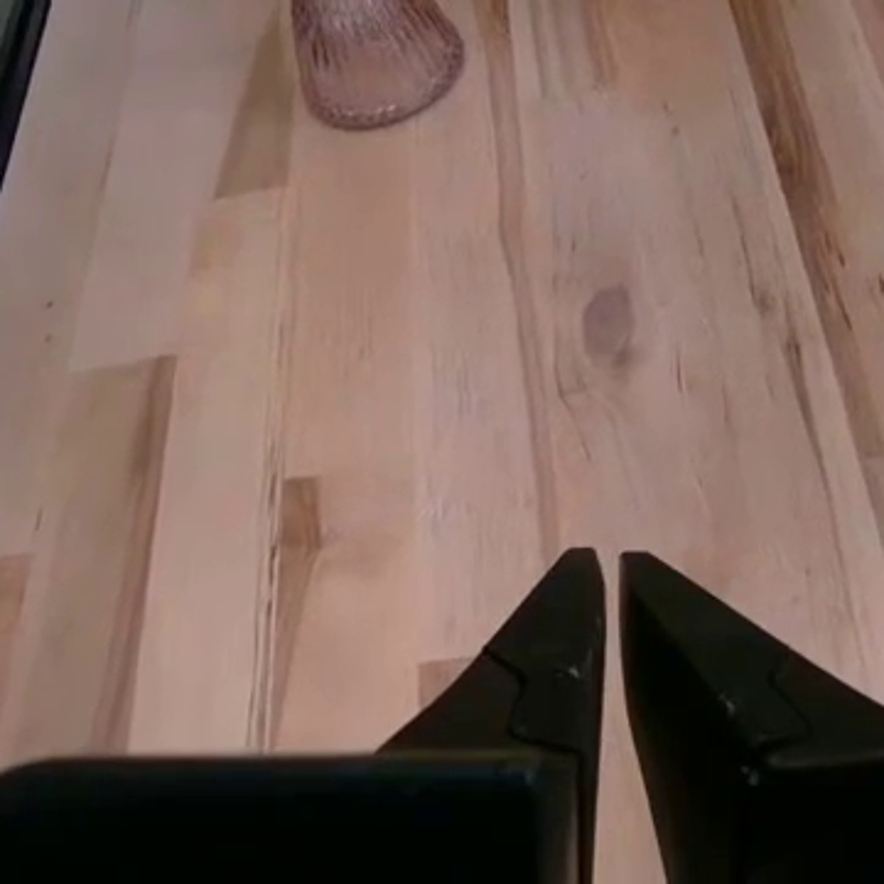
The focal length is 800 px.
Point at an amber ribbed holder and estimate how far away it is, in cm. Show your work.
Location: (379, 47)
Edge pixels: (300, 65), (462, 65)
Size in the image = 462 - 300 = 162 px
True size ~ 6.4 cm
Depth = focal length * true size / size in the image = 800 * 6.4 / 162 = 31.6 cm
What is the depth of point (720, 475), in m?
0.236
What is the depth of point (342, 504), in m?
0.253
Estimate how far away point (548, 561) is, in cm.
23.4
